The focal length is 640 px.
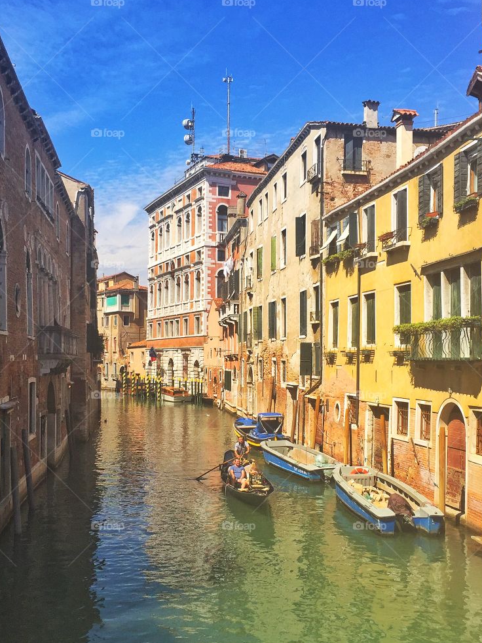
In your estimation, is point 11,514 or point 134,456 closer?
point 11,514

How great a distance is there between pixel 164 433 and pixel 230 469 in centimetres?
1484

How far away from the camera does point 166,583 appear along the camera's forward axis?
10979 millimetres

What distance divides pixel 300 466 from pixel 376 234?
23.6 feet

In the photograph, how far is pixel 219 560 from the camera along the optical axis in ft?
40.3

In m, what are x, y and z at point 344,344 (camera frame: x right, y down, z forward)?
(3.25, 0.72, 20.26)

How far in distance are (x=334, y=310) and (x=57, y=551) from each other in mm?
12256

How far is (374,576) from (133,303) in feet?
200

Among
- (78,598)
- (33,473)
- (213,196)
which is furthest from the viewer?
(213,196)

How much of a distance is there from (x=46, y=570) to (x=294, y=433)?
50.8ft

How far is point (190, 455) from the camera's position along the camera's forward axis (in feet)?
82.1

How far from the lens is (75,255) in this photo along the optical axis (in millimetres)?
28117

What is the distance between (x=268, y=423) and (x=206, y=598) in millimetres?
16204

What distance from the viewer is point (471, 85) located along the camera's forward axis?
1373 cm

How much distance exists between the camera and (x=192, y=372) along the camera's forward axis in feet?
179

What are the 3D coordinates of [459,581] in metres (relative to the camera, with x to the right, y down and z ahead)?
(3.70, 4.40, 10.78)

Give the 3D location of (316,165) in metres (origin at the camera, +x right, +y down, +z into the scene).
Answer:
(2.66, -5.47, 23.14)

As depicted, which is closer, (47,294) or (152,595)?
(152,595)

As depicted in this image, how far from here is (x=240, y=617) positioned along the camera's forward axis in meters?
9.53

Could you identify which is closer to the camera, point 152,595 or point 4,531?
point 152,595

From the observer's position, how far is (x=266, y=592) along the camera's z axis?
10.6 m

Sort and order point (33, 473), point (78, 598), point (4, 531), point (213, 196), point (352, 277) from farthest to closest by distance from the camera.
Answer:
point (213, 196) → point (352, 277) → point (33, 473) → point (4, 531) → point (78, 598)

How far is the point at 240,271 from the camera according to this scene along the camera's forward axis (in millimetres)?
37791
